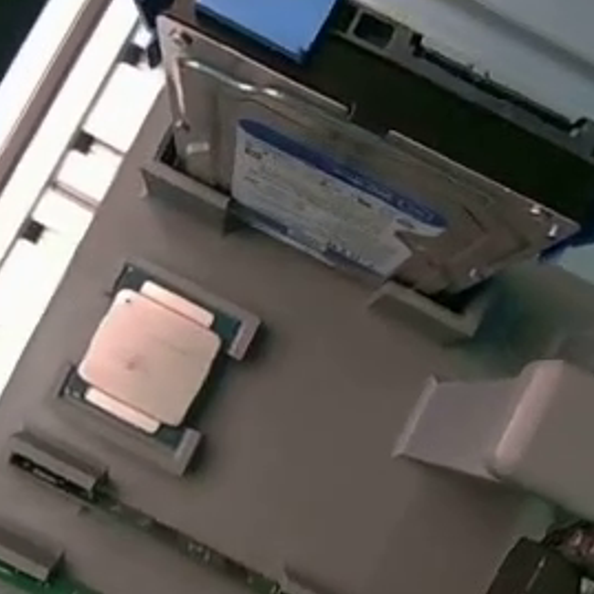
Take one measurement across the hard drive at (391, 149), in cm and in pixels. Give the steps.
Real size ≈ 10.5 cm
Edge pixels: (156, 27), (573, 244)
Apparent size = √((573 - 156)² + (244 - 27)²) = 470 px
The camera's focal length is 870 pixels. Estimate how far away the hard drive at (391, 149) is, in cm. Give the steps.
Distance = focal length × real size / apparent size = 870 × 10.5 / 470 = 19.4 cm
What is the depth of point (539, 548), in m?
0.280
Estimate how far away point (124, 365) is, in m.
0.316
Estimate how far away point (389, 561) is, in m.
0.324
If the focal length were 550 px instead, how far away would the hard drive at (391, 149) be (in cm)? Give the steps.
Distance = focal length × real size / apparent size = 550 × 10.5 / 470 = 12.3 cm
